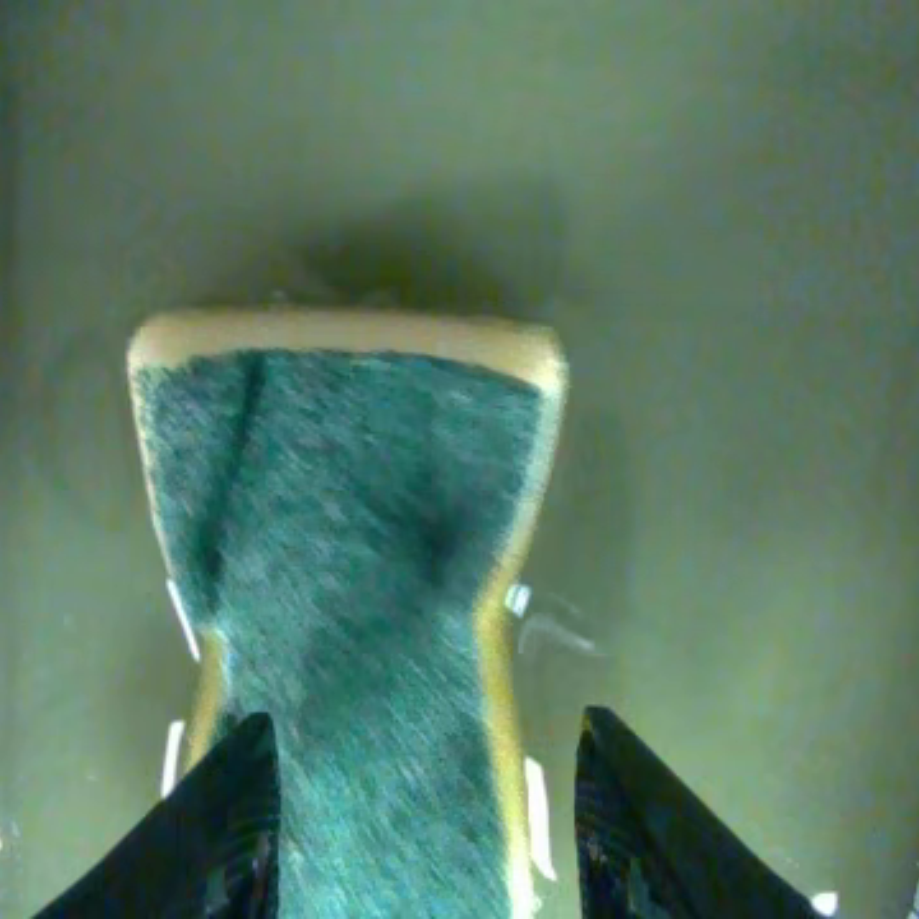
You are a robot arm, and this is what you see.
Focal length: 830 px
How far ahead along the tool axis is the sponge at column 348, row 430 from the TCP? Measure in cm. 2.5 centimeters
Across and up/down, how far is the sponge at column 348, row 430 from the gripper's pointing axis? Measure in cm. left 1.0 centimeters / up 3.0 centimeters
